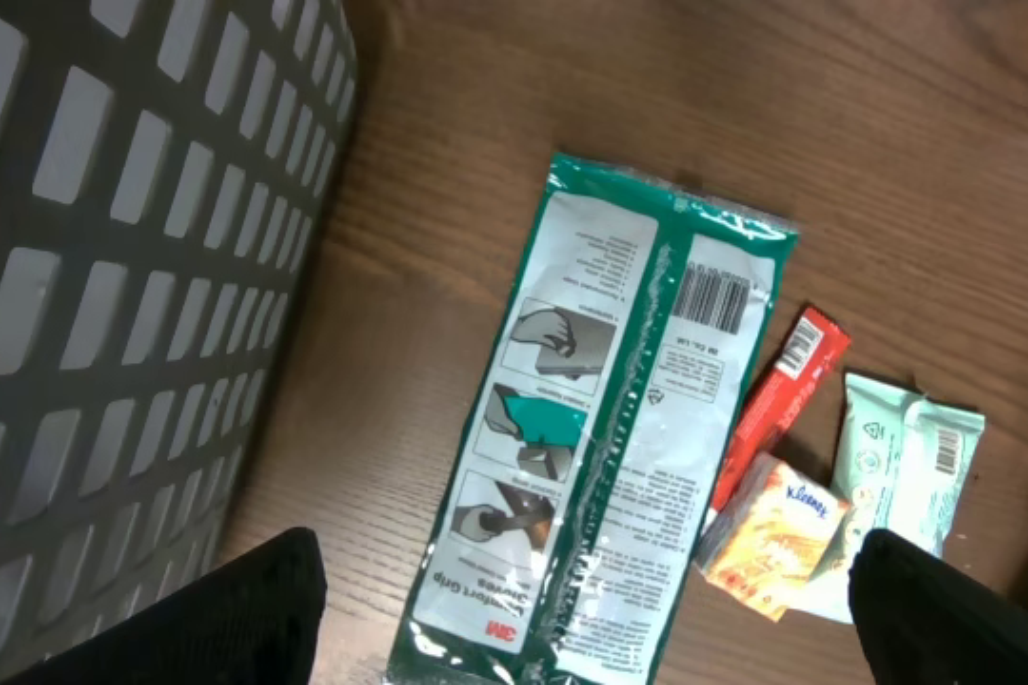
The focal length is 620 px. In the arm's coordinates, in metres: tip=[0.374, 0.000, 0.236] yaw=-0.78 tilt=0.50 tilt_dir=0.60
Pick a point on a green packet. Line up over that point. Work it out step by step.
Green packet: at (545, 596)
Spot straight below the gripper: (536, 422)
Offset right in the image ≈ 0.007 m
Offset up in the image ≈ -0.091 m
Image right, in the arm's axes = (cos(yaw), sin(yaw)) = (cos(-0.78), sin(-0.78)) = (0.711, -0.703)
Image up, in the arm's axes = (-sin(yaw), cos(yaw)) = (0.703, 0.711)
Move = offset right · image right + offset up · image up = 0.007 · (0.711, -0.703) + (-0.091) · (0.703, 0.711) = (-0.059, -0.070) m
New position = tip + move = (0.374, 0.000) + (-0.059, -0.070) = (0.315, -0.070) m
Distance to move = √((-0.059)² + (-0.070)²) = 0.092 m
Already lined up (within 0.02 m)? 0.092 ≥ 0.02, so no
